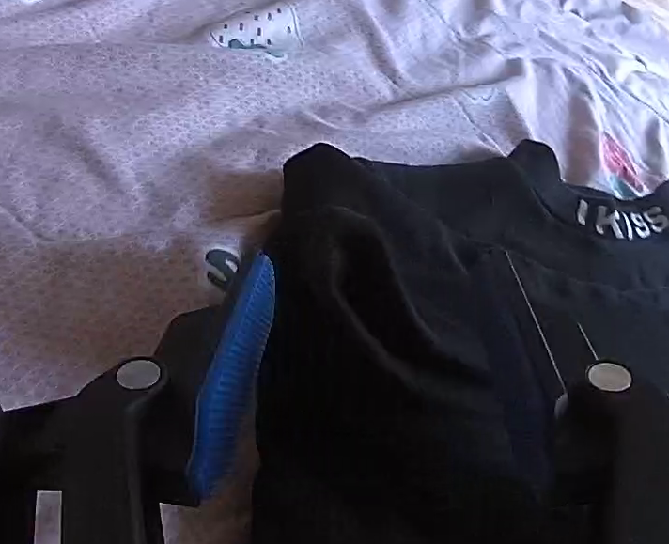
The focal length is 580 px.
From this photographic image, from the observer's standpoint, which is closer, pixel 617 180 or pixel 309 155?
pixel 309 155

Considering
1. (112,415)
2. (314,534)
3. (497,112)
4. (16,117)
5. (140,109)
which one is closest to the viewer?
(112,415)

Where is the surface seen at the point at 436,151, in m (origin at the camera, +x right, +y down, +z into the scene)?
(0.057, -0.067, 0.315)

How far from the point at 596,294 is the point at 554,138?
0.17 m

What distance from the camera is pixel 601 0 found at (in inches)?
23.09

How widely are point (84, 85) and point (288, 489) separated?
18.8 cm

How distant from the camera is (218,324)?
0.10 metres

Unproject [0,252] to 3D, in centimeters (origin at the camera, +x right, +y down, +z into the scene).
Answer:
(-12.0, 0.0, 18.5)

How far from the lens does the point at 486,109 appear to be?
1.162 ft

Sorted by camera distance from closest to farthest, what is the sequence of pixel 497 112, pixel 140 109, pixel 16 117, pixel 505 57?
1. pixel 16 117
2. pixel 140 109
3. pixel 497 112
4. pixel 505 57

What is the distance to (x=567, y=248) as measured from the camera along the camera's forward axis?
0.30 m

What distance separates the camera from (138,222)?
21.7 cm

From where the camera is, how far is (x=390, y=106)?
1.061ft

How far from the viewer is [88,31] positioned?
0.835 ft

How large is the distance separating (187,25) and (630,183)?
0.34 metres

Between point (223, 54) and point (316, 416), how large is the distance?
194 mm

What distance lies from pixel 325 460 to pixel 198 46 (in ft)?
0.70

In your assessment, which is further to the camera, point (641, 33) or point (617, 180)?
point (641, 33)

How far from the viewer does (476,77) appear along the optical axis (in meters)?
0.39

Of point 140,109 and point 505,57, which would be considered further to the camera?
point 505,57

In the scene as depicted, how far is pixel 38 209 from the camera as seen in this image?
200mm

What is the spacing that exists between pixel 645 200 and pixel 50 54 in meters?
0.38

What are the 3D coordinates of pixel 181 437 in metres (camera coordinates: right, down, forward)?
(-0.021, 0.024, 0.076)
